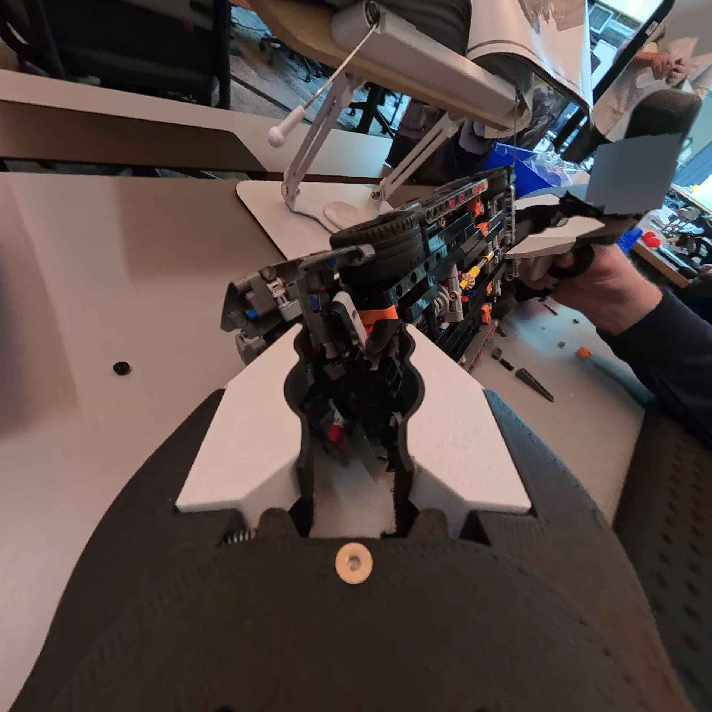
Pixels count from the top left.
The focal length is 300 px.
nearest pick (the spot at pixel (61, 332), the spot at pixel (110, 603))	The spot at pixel (110, 603).
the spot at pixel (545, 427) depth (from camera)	30.0 cm.
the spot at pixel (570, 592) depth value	4.9 cm.
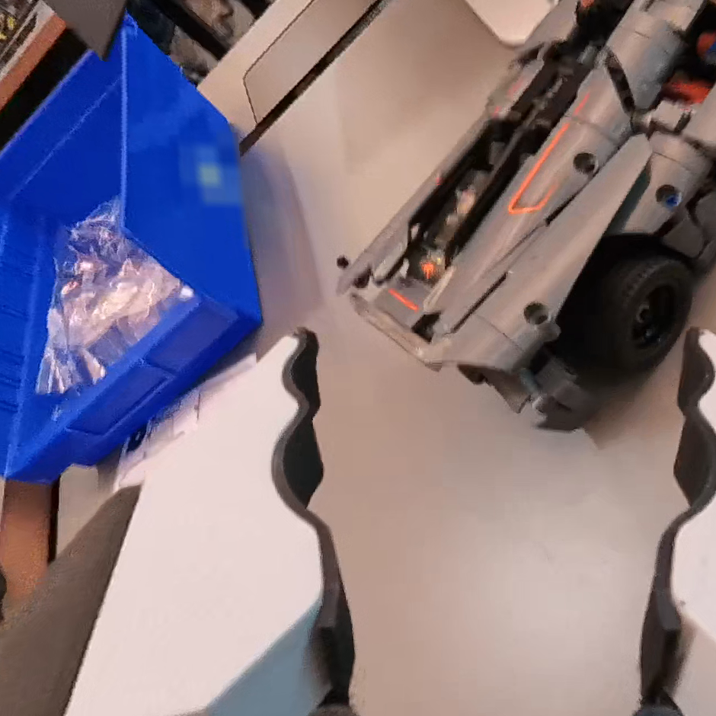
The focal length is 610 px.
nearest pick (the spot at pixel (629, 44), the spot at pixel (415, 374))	The spot at pixel (629, 44).
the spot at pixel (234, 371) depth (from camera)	42.5 cm.
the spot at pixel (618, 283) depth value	20.6 cm.
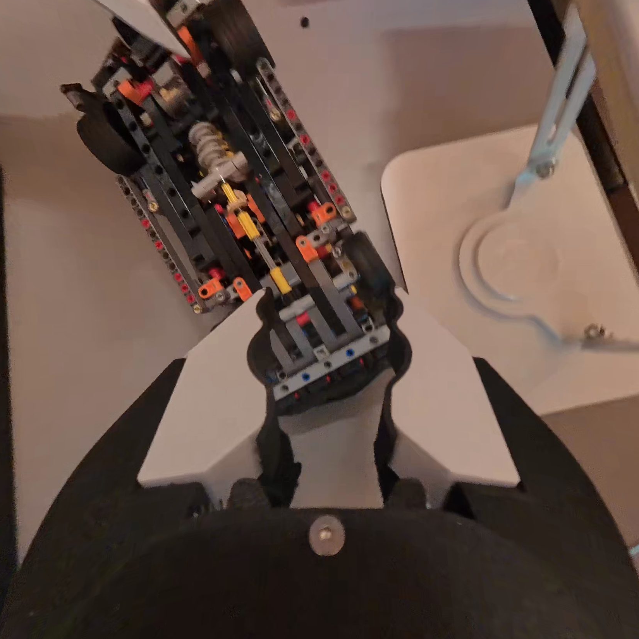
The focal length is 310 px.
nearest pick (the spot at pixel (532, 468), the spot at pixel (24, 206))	The spot at pixel (532, 468).
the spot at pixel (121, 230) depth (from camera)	27.4 cm.
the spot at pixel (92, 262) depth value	27.1 cm.
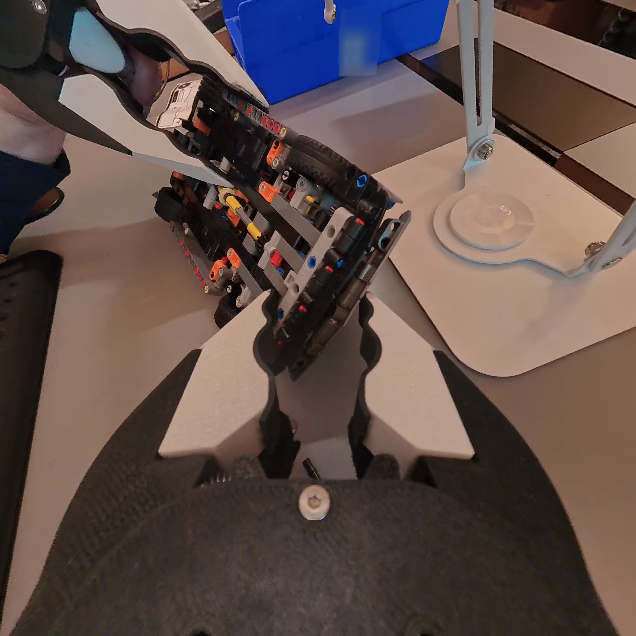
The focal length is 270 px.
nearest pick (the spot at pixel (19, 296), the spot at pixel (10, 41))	The spot at pixel (10, 41).
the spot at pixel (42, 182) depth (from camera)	24.3 cm.
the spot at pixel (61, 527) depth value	4.9 cm.
